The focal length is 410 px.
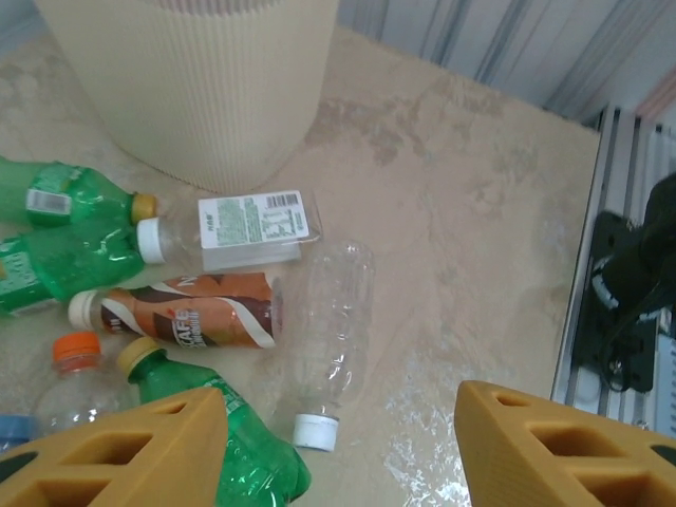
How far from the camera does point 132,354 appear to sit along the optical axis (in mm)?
295

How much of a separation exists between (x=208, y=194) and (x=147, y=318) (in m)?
0.158

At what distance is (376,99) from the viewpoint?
20.89 inches

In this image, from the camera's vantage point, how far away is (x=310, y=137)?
48.3 cm

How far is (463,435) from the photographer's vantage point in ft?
0.291

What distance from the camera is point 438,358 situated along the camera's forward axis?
367 mm

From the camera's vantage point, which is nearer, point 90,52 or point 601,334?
point 90,52

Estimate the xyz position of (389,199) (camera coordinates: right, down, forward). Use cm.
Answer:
(6.1, -5.6, 45.0)

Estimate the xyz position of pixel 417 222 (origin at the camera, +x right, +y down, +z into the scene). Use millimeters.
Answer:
(90, -30, 440)

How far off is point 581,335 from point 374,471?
0.235 metres

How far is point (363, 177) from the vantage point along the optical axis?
0.461m

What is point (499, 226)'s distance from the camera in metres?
0.451

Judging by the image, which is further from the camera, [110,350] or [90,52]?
[110,350]

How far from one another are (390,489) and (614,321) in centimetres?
26.8

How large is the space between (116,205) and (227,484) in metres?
0.248

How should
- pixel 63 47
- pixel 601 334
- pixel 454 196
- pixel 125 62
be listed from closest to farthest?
pixel 125 62, pixel 63 47, pixel 601 334, pixel 454 196

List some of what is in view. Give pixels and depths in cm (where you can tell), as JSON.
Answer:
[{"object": "clear bottle", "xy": [333, 329]}, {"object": "brown-labelled bottle", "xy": [191, 311], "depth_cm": 30.4}, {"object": "green bottle", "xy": [248, 449], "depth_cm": 27.0}]

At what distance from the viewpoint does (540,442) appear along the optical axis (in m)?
0.065
